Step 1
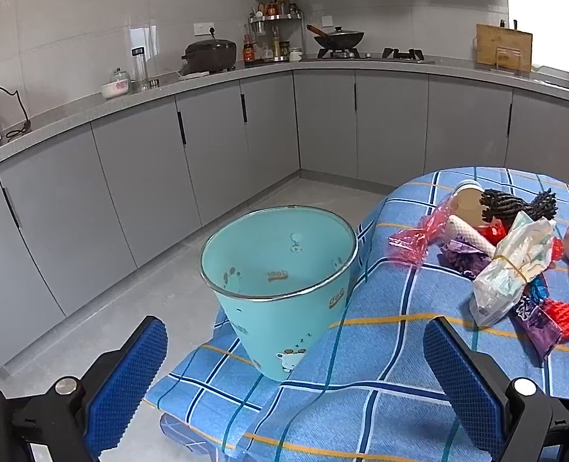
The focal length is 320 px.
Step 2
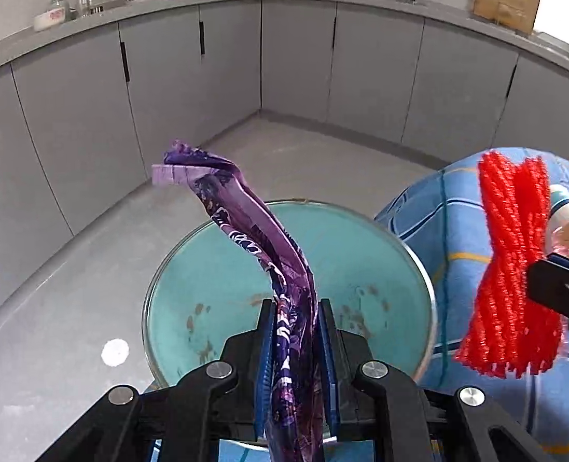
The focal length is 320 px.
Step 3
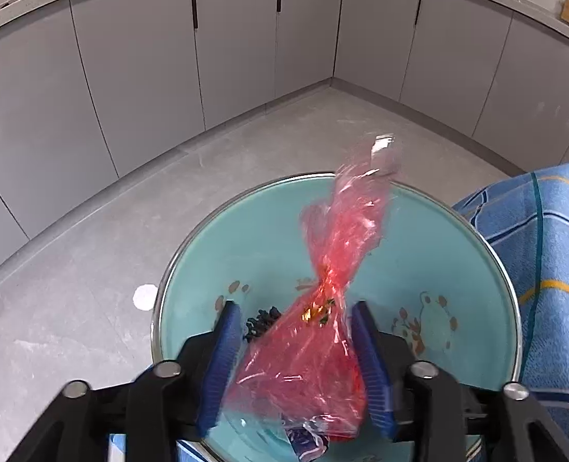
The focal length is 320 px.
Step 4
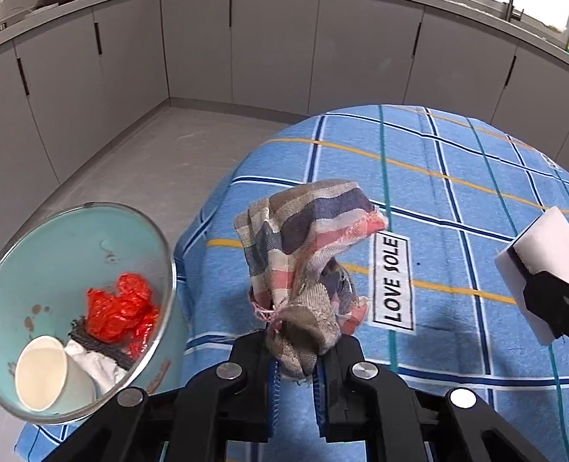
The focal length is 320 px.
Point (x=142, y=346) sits 12.6 in from the camera.
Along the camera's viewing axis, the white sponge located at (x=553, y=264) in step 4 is 4.0 in out.
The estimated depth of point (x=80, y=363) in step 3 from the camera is 26.6 in.
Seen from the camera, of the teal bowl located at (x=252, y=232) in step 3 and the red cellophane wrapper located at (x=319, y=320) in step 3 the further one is the teal bowl.
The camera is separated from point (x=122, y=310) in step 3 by 31.2 in.
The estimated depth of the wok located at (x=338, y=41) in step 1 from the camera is 65.6 in.
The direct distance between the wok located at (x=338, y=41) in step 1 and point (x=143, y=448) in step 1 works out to 84.0 in.
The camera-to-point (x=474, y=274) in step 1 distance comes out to 12.2 in.
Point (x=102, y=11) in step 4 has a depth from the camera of 37.0 in.
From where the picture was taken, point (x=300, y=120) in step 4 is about 60.7 in away.
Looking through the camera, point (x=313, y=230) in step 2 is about 12.5 in away.
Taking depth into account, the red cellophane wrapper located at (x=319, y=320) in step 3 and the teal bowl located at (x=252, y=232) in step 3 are 5.2 in apart.
